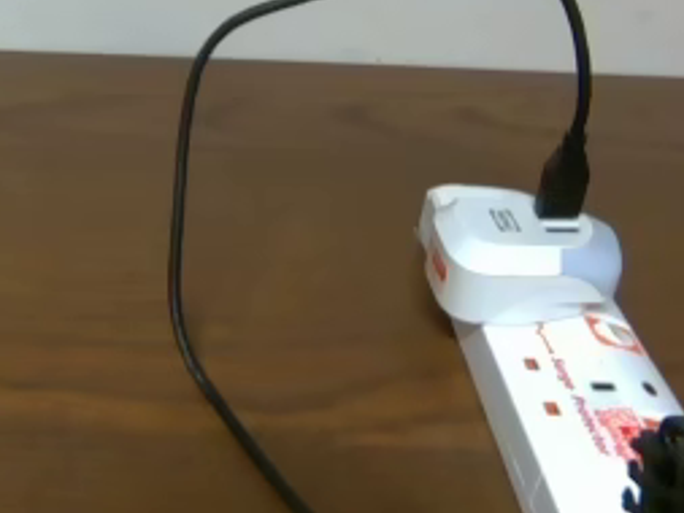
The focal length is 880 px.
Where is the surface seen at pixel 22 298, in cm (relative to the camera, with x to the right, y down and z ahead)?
(-13.7, 1.9, 36.3)

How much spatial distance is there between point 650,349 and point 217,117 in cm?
26.3

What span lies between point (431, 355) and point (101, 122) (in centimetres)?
24.5

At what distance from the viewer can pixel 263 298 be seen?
38.3cm

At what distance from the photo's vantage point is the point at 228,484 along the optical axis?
0.302 meters

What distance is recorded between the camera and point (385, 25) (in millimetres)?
607

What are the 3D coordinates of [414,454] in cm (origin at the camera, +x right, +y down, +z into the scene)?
(2.4, 7.0, 32.6)

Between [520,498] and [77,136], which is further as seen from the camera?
[77,136]

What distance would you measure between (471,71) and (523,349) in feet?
1.009

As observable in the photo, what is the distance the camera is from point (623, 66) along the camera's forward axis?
25.56 inches

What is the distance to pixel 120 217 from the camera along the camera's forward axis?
42.1 centimetres

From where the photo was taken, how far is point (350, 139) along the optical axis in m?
0.511

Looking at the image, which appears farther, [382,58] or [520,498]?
[382,58]

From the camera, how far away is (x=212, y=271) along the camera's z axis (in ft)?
1.296

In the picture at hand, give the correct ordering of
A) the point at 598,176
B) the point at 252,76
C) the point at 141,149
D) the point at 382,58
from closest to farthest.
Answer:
1. the point at 141,149
2. the point at 598,176
3. the point at 252,76
4. the point at 382,58

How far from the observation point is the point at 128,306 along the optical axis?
36.7 centimetres

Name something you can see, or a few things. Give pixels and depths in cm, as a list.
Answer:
- charger (517, 257): 34.7 cm
- socket (555, 384): 33.4 cm

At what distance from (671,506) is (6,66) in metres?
0.541
